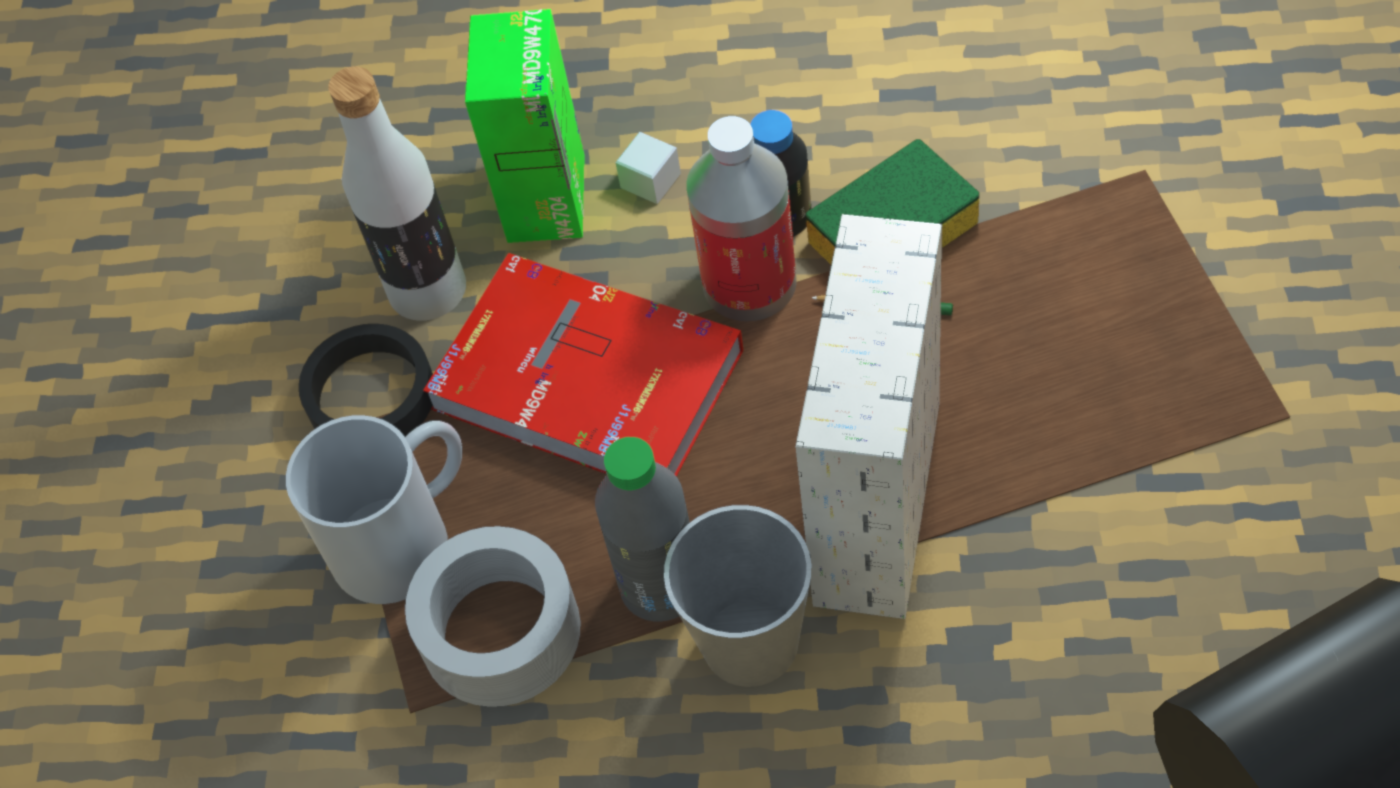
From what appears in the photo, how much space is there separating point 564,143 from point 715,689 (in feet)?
1.356

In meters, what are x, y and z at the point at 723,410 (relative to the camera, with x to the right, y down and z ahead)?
(0.017, 0.012, 1.380)

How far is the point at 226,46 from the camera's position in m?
1.620

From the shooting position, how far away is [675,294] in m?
1.441

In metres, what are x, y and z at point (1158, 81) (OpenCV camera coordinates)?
(0.355, -0.242, 1.504)

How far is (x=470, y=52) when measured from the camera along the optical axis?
1.366m

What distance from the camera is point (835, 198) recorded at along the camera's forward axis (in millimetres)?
1427

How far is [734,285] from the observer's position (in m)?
1.382

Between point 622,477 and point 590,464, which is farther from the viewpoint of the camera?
point 590,464

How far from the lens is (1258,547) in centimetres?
128.6

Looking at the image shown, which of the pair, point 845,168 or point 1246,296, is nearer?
point 1246,296

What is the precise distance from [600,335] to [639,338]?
0.029 meters

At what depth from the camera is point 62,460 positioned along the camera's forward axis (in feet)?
4.643

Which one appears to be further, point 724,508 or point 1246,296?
point 1246,296

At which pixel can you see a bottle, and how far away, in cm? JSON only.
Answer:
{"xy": [742, 224], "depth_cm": 132.1}

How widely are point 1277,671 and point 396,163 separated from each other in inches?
28.25

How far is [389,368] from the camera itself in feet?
4.693

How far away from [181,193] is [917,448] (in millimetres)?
667
